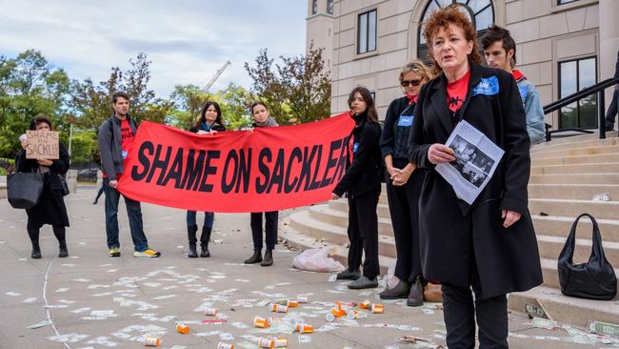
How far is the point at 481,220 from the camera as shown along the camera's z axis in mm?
2652

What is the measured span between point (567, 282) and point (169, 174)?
576 centimetres

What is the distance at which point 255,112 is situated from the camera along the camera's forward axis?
294 inches

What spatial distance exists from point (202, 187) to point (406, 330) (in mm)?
4645

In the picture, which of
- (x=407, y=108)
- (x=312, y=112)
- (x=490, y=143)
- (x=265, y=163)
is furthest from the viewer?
(x=312, y=112)

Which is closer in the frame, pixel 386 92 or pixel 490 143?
pixel 490 143

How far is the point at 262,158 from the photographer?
25.2 feet

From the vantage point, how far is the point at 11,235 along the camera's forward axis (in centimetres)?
1007

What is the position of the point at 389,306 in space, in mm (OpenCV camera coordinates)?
(757, 1241, 4898)

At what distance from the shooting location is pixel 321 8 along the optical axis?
241ft

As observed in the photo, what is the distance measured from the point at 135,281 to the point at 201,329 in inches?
82.4

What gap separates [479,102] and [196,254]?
582 cm

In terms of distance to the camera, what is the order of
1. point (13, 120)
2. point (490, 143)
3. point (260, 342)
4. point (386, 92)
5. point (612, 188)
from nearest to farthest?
point (490, 143) < point (260, 342) < point (612, 188) < point (386, 92) < point (13, 120)

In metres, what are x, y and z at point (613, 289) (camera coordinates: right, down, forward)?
(2.47, 0.93, 4.23)

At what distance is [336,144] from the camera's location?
24.0ft

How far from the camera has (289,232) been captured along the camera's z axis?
10.4 m

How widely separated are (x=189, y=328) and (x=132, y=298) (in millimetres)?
1202

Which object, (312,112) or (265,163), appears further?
(312,112)

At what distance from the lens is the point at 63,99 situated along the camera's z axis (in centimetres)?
6675

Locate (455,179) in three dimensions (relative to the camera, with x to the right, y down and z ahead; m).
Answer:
(0.77, 0.03, 2.73)

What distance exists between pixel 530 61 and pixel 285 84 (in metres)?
13.1

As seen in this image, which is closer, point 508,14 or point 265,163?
point 265,163

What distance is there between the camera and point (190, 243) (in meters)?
7.71
